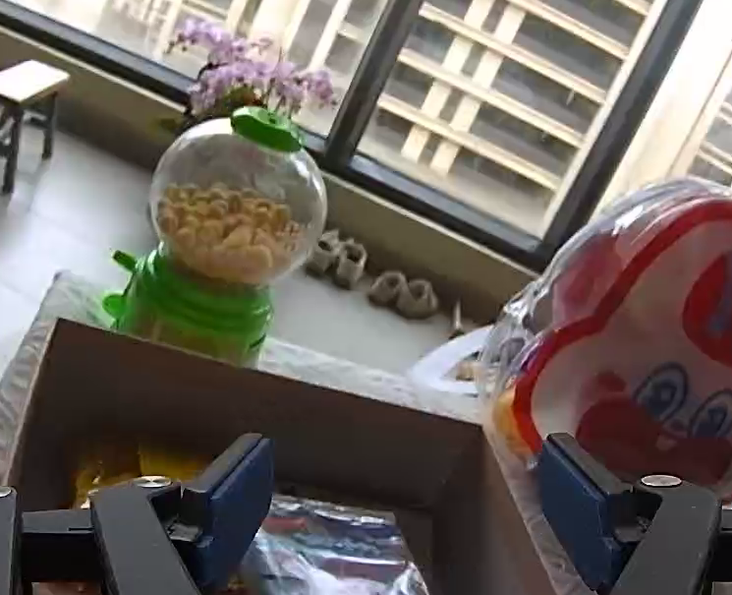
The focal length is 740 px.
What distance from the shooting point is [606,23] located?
5.942 feet

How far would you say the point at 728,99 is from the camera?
6.058 ft

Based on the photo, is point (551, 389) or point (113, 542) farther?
point (551, 389)

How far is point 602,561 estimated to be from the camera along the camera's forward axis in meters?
0.098

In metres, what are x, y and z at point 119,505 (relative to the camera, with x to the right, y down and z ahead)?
(-0.033, 0.028, 0.093)

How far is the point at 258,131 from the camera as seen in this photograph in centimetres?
32.6

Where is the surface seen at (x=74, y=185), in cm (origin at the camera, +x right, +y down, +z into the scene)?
(-72.4, -27.1, 170.7)

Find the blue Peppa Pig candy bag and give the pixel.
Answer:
(348, 580)

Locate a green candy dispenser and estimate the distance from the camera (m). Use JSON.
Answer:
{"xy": [230, 246], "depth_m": 0.328}

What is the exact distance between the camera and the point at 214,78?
1638 millimetres

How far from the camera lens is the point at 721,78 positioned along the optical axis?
5.977 ft

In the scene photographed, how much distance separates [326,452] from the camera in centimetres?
31.1

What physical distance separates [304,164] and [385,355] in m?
1.353

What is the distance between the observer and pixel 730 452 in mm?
415

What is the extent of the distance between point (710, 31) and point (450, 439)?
1.882m

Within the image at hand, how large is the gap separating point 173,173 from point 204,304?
6.3 centimetres

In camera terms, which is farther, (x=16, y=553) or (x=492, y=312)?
(x=492, y=312)

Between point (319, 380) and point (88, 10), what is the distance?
6.627 feet

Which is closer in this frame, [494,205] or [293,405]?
[293,405]

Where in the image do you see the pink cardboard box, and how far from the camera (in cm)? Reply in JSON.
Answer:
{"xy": [500, 511], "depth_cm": 29.2}
